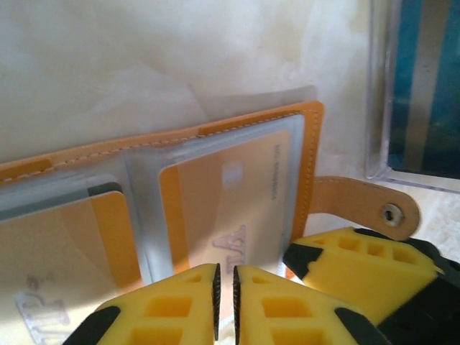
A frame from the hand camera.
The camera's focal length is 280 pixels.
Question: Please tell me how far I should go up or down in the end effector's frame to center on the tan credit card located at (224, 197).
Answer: up 22 millimetres

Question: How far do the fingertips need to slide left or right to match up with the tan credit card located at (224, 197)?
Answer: left 1 millimetre

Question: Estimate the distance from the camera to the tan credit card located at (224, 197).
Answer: 98 millimetres

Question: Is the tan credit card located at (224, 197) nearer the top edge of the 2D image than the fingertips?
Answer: yes

